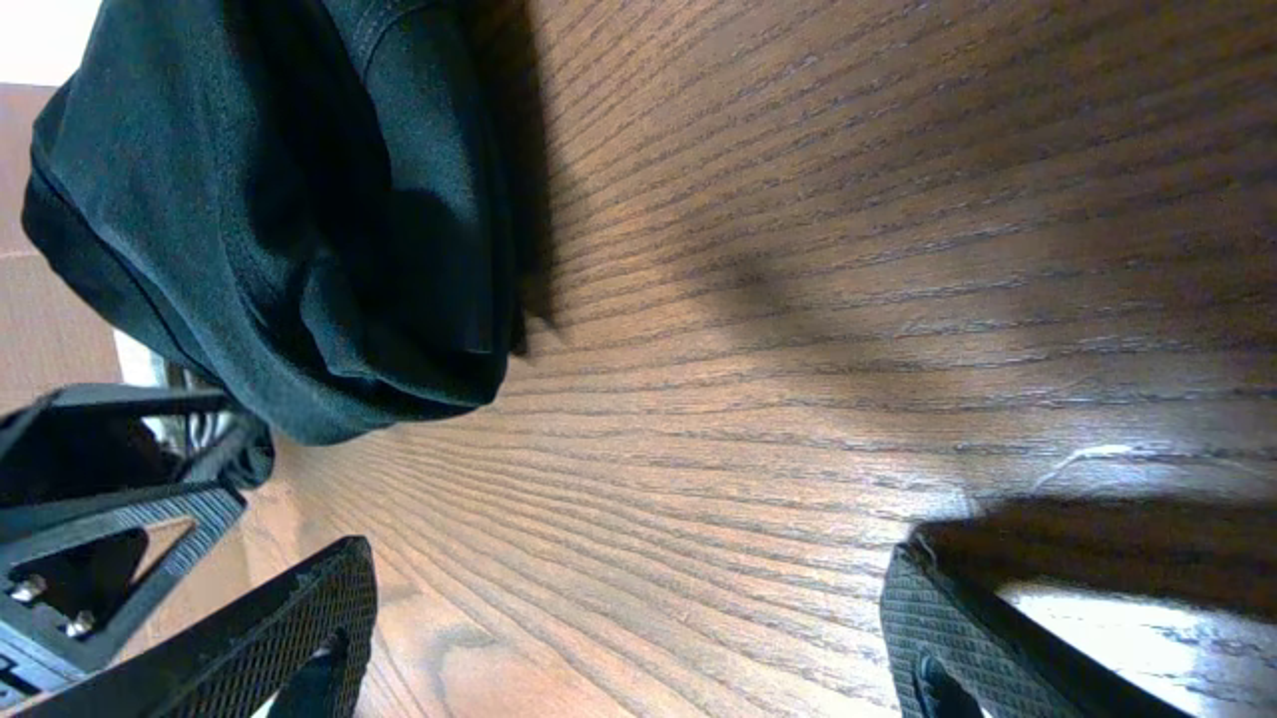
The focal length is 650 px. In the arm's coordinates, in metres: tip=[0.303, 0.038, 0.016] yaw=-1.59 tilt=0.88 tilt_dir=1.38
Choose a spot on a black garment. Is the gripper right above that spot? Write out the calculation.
Black garment: at (280, 220)
Where the gripper would land: (770, 519)
Gap right in the image ≈ -0.098 m
Gap up in the image ≈ 0.048 m
Image right, in the arm's axes = (cos(yaw), sin(yaw)) = (cos(-1.59), sin(-1.59)) = (-0.019, -1.000)
Image up, in the arm's axes = (-sin(yaw), cos(yaw)) = (1.000, -0.019)
Move = gap right · image right + gap up · image up = -0.098 · (-0.019, -1.000) + 0.048 · (1.000, -0.019) = (0.050, 0.097) m
New position = tip + move = (0.303, 0.038) + (0.050, 0.097) = (0.353, 0.135) m
Length of the move = √(0.050² + 0.097²) = 0.109 m
Lined up (within 0.02 m)? 0.109 ≥ 0.02, so no
